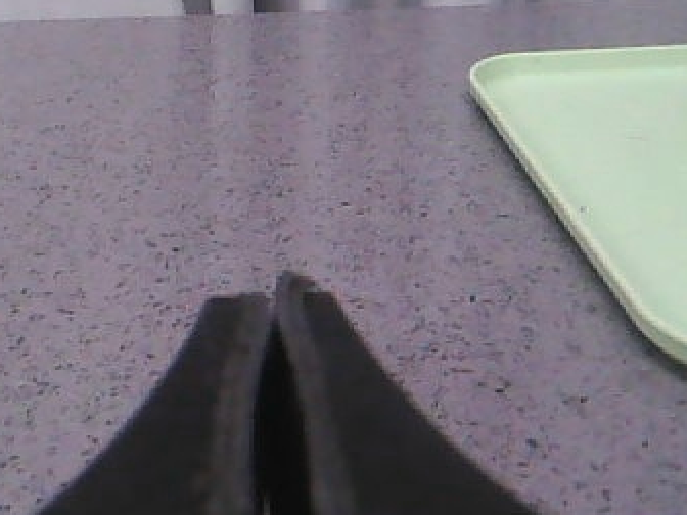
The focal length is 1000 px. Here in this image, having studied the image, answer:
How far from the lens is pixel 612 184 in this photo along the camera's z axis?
412 mm

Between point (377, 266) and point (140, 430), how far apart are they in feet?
0.896

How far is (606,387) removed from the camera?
0.302 metres

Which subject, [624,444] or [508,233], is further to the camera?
[508,233]

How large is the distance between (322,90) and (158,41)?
0.128 m

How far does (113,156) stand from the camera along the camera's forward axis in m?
0.438

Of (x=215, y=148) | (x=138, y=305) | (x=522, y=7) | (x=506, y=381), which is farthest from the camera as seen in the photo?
(x=522, y=7)

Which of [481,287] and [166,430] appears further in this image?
[481,287]

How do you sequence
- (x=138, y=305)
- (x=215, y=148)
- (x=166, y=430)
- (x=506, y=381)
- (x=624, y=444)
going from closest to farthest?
(x=166, y=430) → (x=624, y=444) → (x=506, y=381) → (x=138, y=305) → (x=215, y=148)

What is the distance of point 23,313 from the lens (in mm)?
330

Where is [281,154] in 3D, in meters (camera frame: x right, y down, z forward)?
(-0.027, -0.045, 0.441)

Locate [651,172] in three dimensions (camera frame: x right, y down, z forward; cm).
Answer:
(12.5, -3.5, 42.2)

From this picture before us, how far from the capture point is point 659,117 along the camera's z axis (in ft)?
1.553

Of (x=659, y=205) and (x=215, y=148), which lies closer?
(x=659, y=205)

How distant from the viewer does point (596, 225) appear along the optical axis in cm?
38.3

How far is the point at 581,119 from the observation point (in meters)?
0.471

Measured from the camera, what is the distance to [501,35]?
58.9cm

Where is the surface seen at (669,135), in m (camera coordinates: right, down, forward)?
(0.144, -0.055, 0.455)

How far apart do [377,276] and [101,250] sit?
0.102 meters

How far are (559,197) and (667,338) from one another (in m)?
0.087

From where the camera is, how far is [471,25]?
0.610 metres

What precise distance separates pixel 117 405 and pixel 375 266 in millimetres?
109

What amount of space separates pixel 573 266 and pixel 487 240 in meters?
0.032
